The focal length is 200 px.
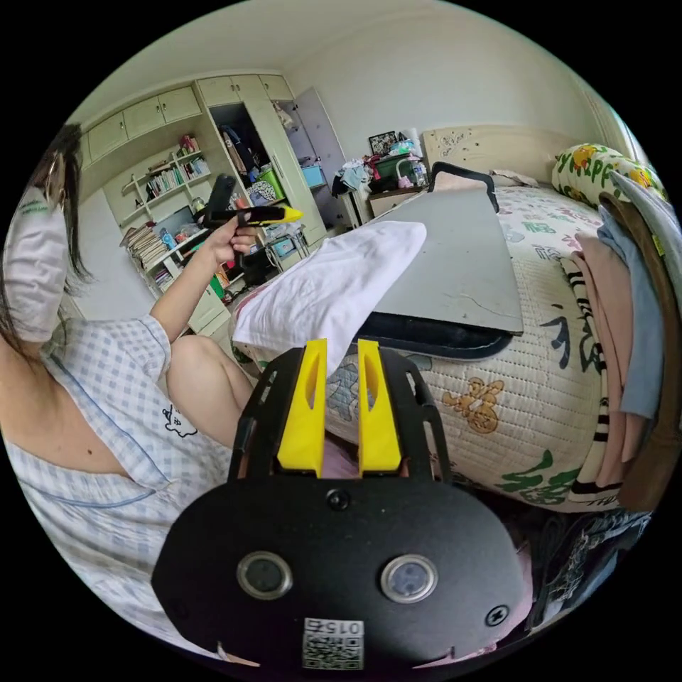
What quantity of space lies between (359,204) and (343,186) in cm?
30.0

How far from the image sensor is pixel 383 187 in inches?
70.45

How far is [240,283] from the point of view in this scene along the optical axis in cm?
259.6

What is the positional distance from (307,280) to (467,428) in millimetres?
362

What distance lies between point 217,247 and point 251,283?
2540mm

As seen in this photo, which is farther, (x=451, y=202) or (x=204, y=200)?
(x=204, y=200)

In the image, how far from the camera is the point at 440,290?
256mm

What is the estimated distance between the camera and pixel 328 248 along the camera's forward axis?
50.0cm

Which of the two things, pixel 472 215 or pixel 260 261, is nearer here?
pixel 472 215

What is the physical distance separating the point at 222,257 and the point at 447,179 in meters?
1.878

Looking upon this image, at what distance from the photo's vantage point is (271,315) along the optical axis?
356 millimetres

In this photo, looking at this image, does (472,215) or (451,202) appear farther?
(451,202)

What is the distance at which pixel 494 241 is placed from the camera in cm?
32.2

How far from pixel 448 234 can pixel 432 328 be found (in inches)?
14.24

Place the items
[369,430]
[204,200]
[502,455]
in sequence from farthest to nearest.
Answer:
[204,200]
[502,455]
[369,430]

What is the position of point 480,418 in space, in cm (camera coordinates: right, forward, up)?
(14.8, 17.4, -7.7)

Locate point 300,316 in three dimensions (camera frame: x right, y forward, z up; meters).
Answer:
(-0.065, 0.312, 0.046)

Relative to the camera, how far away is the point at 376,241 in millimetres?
425

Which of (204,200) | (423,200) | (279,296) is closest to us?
(279,296)

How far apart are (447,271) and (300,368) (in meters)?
0.300

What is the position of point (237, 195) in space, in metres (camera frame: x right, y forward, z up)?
(-1.226, 1.788, 1.764)

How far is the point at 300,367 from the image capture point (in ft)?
0.320

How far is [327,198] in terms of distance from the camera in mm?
2738
